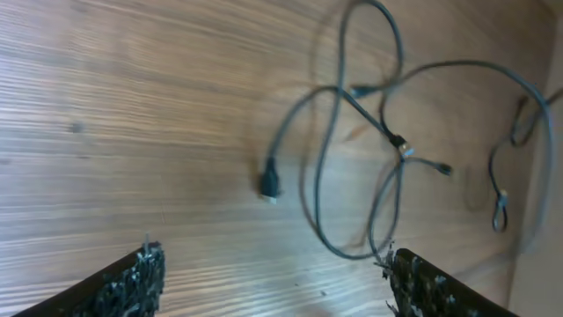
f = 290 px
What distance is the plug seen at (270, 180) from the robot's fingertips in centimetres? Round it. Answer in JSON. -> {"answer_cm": 22}
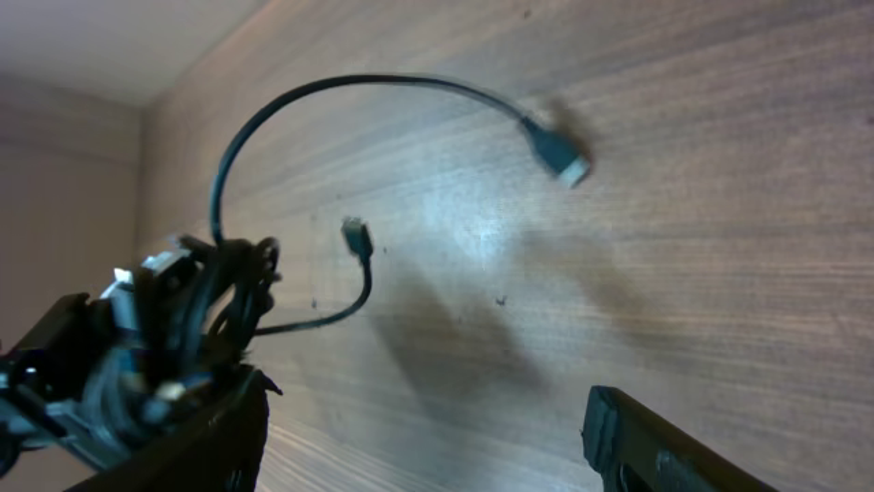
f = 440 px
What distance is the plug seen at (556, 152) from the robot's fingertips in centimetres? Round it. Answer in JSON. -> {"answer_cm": 22}
